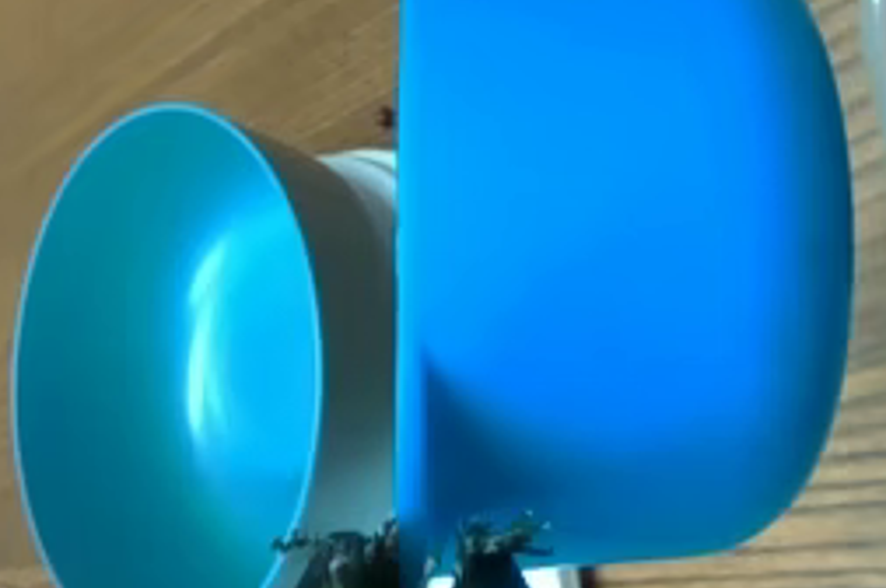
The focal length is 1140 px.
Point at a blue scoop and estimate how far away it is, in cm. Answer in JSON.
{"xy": [621, 239], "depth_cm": 9.6}
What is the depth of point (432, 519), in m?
0.096
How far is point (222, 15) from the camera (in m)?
0.513
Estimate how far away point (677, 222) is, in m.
0.097
